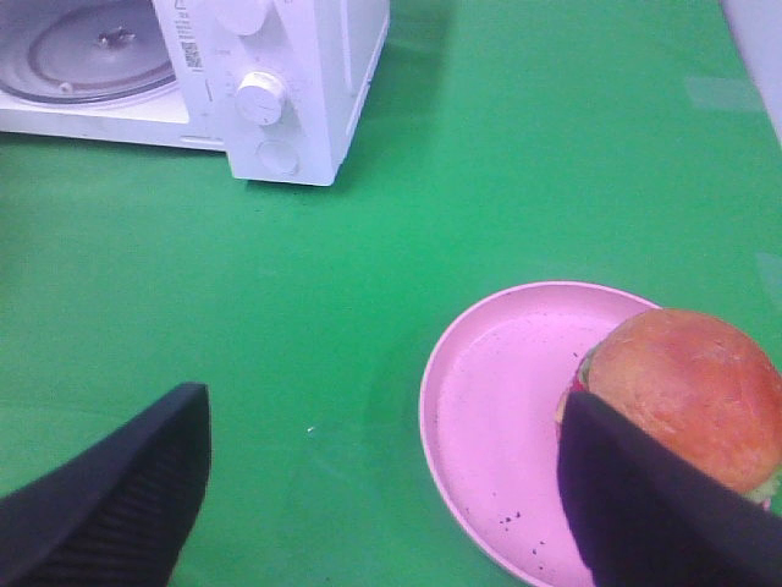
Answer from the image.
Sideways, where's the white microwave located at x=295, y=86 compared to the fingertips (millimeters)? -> Something like 64 millimeters left.
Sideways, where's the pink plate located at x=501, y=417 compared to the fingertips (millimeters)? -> Something like 78 millimeters right.
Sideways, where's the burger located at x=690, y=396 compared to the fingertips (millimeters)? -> Something like 154 millimeters right.
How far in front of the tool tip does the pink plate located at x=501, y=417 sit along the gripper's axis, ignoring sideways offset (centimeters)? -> Approx. 24.1 centimeters.
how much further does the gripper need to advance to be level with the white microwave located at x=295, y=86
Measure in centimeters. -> Roughly 37.6 centimeters.
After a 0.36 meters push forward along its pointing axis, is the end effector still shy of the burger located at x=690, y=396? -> no
